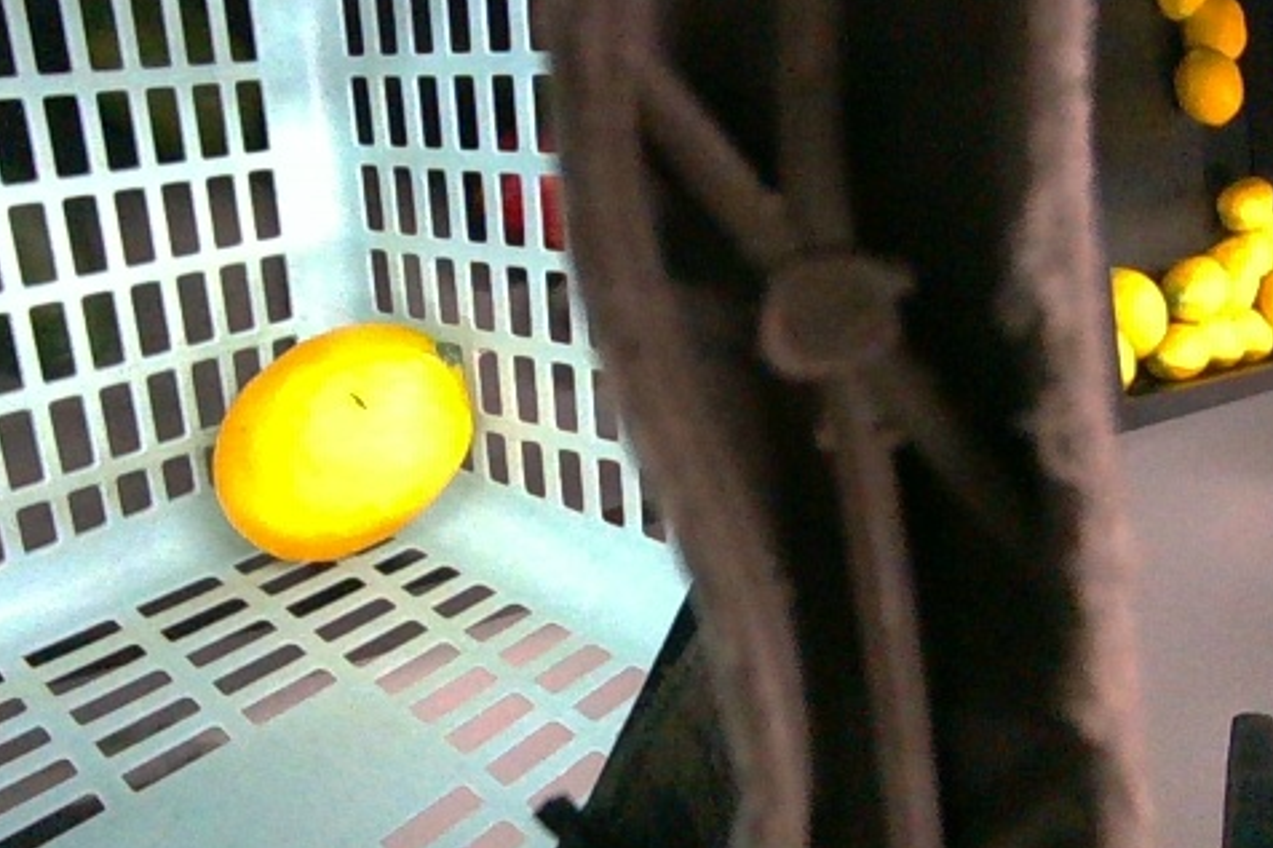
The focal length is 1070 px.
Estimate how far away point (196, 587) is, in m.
0.31
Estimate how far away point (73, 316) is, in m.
0.29
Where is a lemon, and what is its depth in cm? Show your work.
Location: (338, 440)
Opposite edges: (233, 528), (444, 359)
Apparent size = √((444 - 233)² + (528 - 359)²) = 270 px
Real size ≈ 7.8 cm
Distance = focal length × real size / apparent size = 1070 × 7.8 / 270 = 30.9 cm
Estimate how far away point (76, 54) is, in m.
0.28
